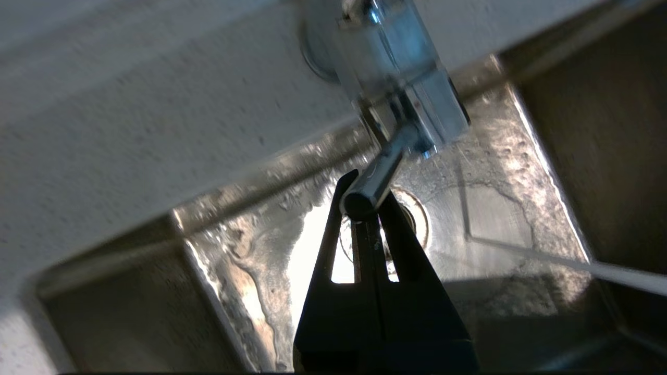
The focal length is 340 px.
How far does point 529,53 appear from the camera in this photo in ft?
1.19

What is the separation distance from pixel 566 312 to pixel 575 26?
355 millimetres

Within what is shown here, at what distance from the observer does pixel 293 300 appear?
18.41 inches

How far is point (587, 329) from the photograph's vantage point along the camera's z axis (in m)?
0.44

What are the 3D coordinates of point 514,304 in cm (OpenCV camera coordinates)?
(24.4, 15.2, 45.5)

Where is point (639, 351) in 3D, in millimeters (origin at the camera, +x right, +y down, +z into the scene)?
(381, 198, 419)

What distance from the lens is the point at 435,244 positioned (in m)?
0.46

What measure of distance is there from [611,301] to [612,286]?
26mm

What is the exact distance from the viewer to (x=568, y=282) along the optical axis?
44.9 cm

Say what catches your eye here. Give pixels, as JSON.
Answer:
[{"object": "lever", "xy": [383, 169]}]

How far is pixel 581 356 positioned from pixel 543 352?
1.84 inches

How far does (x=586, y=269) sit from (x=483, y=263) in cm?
12.9

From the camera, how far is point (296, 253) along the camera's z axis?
0.46 m

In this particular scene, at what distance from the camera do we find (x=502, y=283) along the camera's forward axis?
0.46 m

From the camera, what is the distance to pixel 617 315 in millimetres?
442
